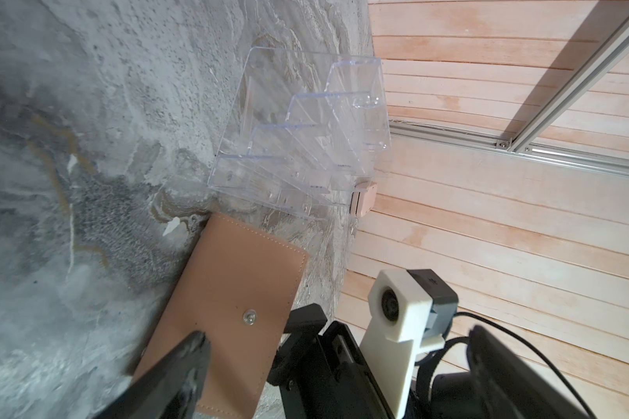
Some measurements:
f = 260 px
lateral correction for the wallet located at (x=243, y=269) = left
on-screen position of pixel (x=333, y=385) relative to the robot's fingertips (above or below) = below
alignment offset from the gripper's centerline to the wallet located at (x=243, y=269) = left: 0.062 m; down: 0.035 m
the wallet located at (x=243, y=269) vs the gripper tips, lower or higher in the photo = higher
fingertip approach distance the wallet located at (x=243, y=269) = 0.071 m
